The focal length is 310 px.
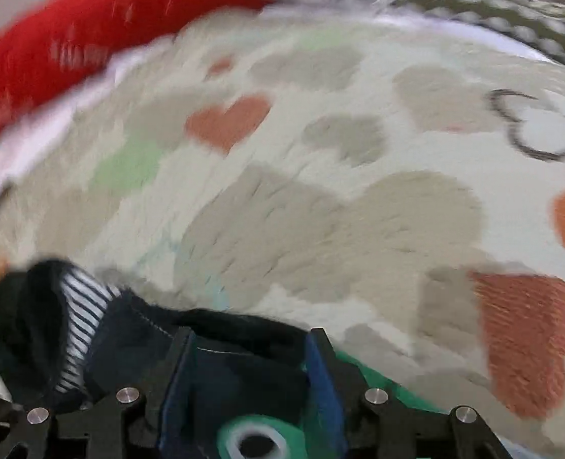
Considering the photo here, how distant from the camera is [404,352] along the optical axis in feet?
0.472

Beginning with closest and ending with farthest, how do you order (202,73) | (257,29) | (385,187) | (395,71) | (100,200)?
(385,187) < (100,200) < (395,71) < (202,73) < (257,29)

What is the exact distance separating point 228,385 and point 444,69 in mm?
369

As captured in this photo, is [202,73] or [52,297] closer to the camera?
[52,297]

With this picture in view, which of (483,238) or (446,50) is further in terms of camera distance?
(446,50)

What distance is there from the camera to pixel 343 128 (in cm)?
25.4

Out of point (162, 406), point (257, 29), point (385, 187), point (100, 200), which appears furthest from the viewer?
point (257, 29)

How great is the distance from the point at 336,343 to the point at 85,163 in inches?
13.40

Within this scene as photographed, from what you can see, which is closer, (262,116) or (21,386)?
(21,386)

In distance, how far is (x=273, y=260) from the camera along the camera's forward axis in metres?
0.191

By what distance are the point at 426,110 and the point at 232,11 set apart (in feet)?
1.564

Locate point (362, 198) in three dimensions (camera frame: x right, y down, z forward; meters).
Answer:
(0.054, -0.021, 0.207)

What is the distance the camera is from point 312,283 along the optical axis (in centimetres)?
17.8

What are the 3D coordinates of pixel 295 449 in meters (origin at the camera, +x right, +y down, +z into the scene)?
(0.008, 0.088, 0.103)

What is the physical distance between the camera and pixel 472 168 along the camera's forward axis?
0.205 metres

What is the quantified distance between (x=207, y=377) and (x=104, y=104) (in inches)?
17.33

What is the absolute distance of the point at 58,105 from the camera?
535 mm

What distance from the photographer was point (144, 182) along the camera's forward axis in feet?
0.871

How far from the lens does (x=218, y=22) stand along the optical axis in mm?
501

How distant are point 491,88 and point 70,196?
47.4cm

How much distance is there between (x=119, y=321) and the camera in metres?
0.140

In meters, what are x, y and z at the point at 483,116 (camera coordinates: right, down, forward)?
(0.193, -0.110, 0.238)

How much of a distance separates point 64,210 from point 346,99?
311 mm
